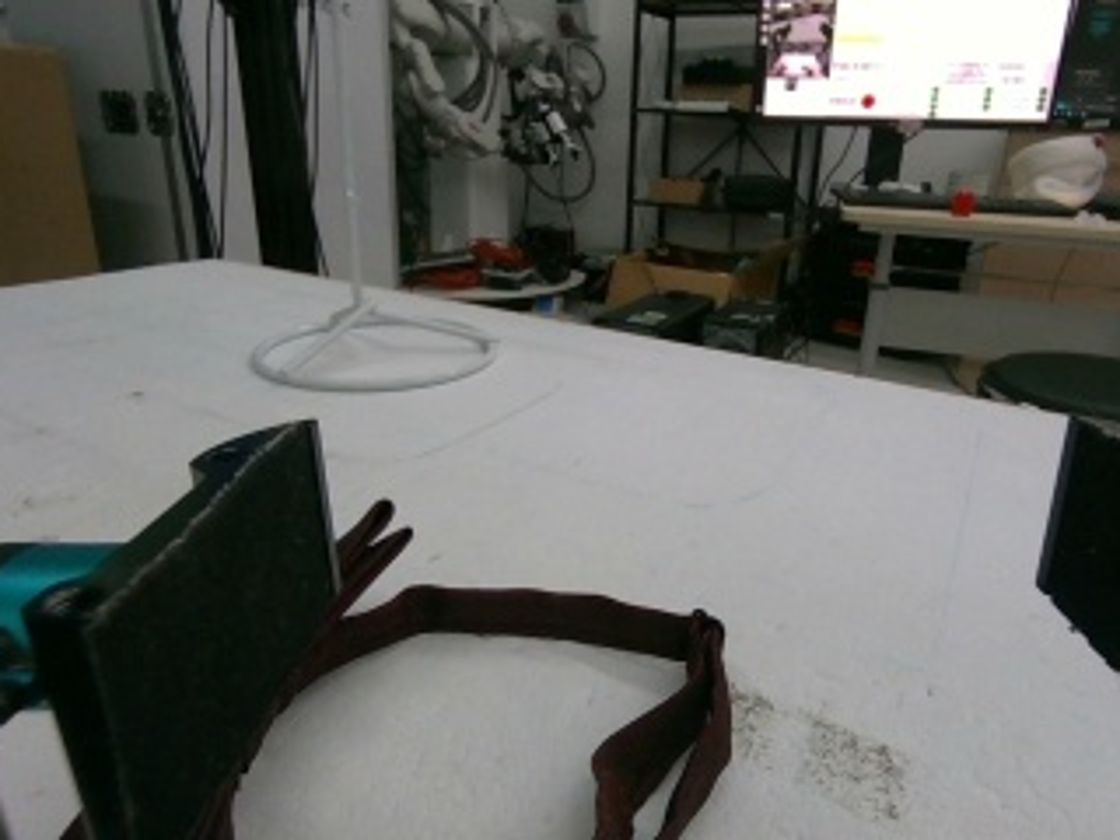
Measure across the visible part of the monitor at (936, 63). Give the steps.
Real span ≈ 58.3 cm
Endpoints: (764, 63), (1058, 63)
Span in pixels = 1058 - 764 = 294 px
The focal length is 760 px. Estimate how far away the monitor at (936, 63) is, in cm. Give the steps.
Distance from the camera = focal length × real span / span in pixels = 760 × 58.3 / 294 = 150.7 cm
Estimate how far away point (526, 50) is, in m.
3.016
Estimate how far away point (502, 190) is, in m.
3.284
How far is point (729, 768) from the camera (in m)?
0.170
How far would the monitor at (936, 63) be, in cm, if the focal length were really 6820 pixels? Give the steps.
Distance from the camera = focal length × real span / span in pixels = 6820 × 58.3 / 294 = 1352.4 cm
